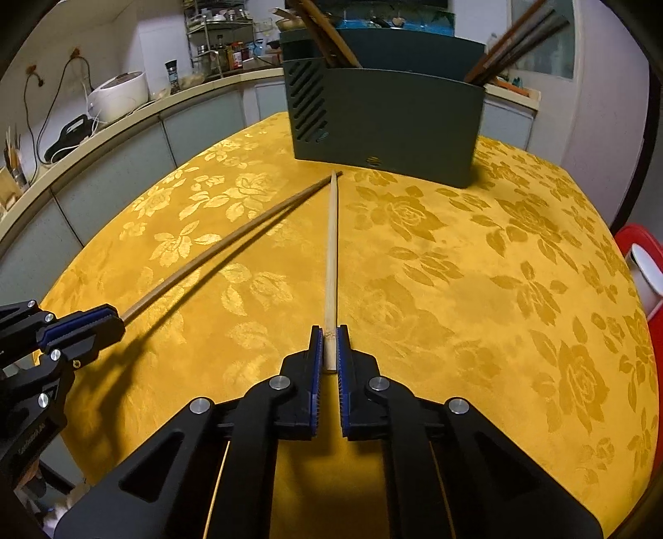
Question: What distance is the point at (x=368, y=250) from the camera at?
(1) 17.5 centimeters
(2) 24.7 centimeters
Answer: 1

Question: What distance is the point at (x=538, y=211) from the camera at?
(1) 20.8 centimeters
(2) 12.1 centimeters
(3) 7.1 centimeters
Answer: 1

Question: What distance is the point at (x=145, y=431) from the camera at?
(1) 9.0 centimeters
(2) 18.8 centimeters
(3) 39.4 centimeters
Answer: 1

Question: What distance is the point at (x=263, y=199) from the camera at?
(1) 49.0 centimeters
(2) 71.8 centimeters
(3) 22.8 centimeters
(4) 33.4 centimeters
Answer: 3

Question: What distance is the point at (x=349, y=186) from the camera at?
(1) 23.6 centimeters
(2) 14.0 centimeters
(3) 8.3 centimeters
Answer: 1

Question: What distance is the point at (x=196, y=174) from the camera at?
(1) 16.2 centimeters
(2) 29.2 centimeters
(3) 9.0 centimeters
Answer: 2

